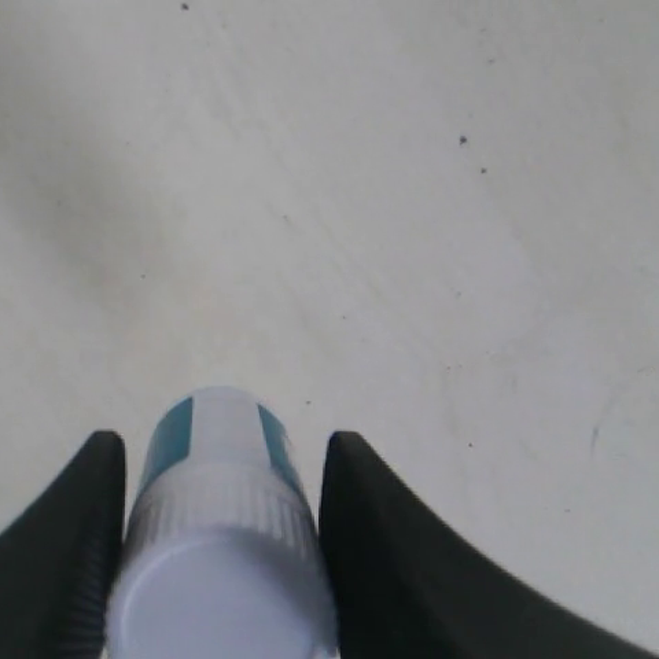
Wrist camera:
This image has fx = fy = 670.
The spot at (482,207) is zero centimetres above the table.
